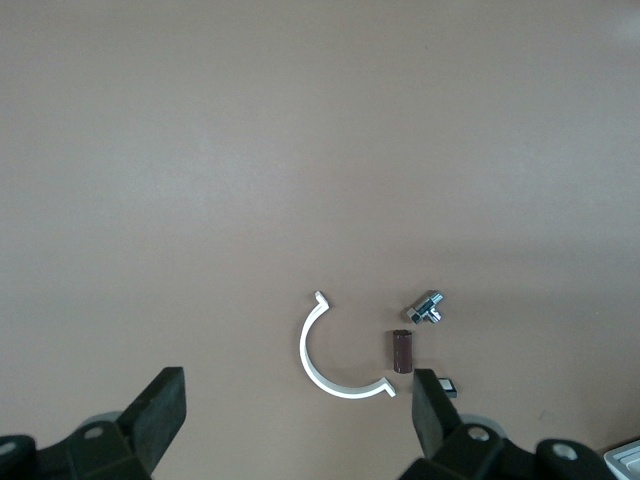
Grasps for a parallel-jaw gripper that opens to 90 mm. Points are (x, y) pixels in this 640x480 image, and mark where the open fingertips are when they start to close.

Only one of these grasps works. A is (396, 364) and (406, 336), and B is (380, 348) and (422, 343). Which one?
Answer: B

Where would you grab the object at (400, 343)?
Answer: [[386, 350], [416, 350]]

